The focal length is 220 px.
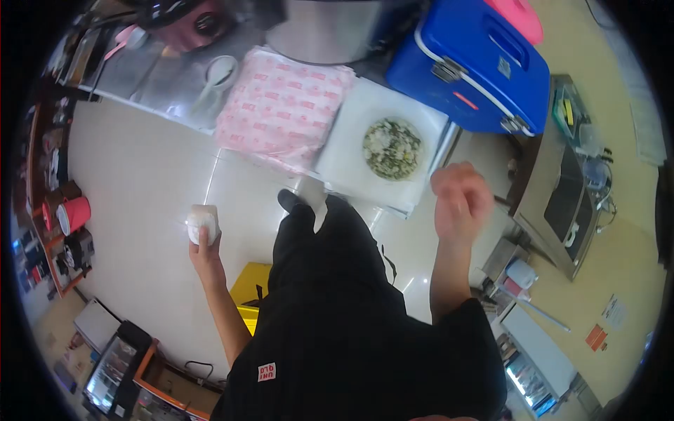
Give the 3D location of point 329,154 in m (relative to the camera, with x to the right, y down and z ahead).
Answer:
(-0.034, -0.145, 0.514)

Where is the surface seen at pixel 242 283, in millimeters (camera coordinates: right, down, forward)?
(-645, 454, 1234)

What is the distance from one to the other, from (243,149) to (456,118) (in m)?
0.556

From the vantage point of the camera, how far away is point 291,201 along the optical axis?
1429 millimetres

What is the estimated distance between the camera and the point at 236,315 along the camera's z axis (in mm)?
387

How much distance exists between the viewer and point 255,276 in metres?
1.288

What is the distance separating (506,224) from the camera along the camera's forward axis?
170.3cm

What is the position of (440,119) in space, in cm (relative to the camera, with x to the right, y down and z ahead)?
(25.9, -24.9, 49.4)

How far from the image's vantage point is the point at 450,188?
20.4 centimetres

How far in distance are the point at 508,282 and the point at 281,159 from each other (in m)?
2.372

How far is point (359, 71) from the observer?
0.464 meters

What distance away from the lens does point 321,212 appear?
4.586ft

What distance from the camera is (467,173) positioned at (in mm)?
192

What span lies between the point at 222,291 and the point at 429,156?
23.59 inches

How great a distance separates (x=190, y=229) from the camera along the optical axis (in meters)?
0.359
